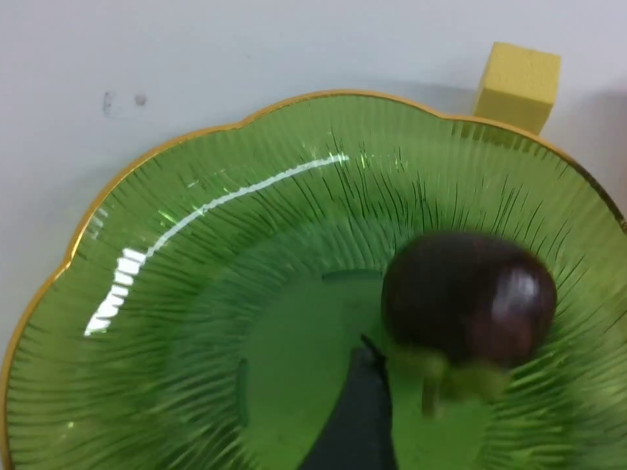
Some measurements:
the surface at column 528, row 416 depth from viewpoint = 8.7 inches.
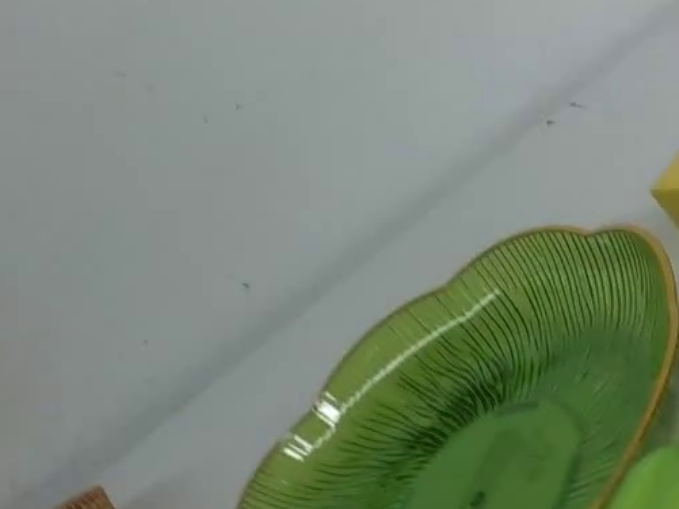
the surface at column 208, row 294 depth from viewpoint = 34.1 inches.
